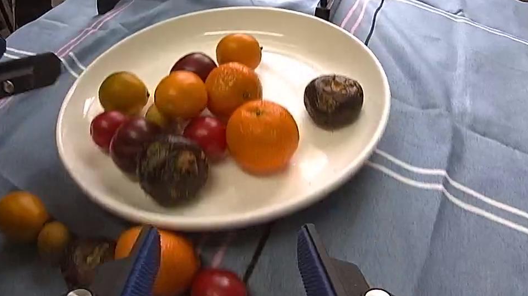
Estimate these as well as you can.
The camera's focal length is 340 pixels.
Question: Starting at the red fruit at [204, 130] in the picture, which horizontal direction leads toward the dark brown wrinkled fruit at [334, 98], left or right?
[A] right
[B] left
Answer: A

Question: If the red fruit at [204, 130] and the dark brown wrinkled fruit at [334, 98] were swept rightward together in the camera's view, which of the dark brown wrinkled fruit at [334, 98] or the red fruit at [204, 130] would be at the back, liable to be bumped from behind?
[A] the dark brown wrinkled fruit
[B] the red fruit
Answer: B

